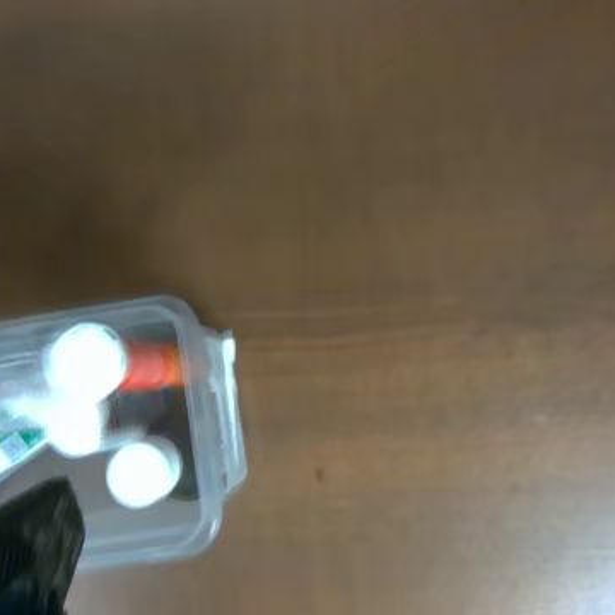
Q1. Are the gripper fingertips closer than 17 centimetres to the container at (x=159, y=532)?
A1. nope

